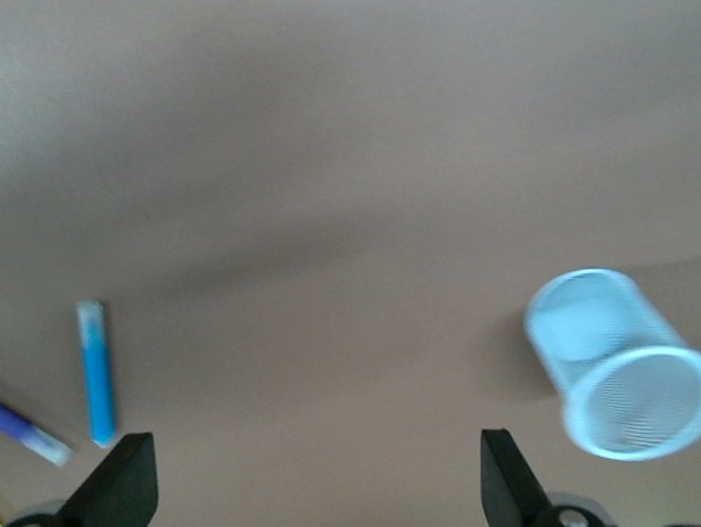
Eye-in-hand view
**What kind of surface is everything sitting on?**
A plain grayish-brown surface.

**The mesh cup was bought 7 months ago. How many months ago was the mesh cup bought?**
It was bought 7 months ago.

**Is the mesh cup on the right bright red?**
No, it's light blue.

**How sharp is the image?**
Soft and a bit blurry.

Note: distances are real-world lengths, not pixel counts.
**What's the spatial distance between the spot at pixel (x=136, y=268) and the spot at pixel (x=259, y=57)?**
I'd say 176 mm.

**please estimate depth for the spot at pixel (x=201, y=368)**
Close to 443 mm.

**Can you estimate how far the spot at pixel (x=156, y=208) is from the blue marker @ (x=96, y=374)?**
Approximately 149 mm.

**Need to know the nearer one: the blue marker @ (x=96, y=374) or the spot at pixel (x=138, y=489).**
The spot at pixel (x=138, y=489).

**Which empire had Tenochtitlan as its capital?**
The Aztec Empire.

